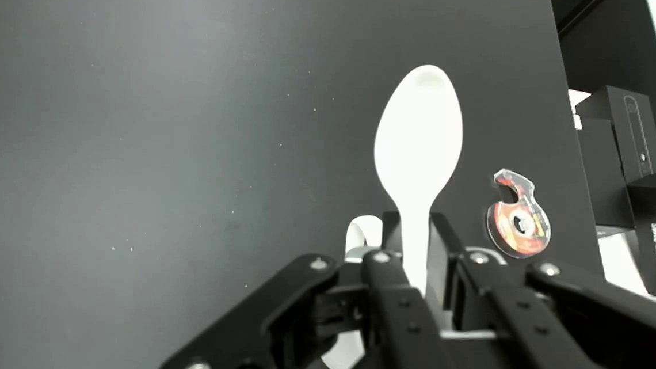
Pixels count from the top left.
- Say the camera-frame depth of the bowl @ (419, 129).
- About 17 centimeters.
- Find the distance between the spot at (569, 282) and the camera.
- 11 centimeters, roughly.
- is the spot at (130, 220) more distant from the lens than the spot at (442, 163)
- Yes.
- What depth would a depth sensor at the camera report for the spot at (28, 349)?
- Its depth is about 30 centimeters.
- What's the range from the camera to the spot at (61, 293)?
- It's 31 centimeters away.
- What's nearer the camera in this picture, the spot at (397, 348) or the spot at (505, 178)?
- the spot at (397, 348)
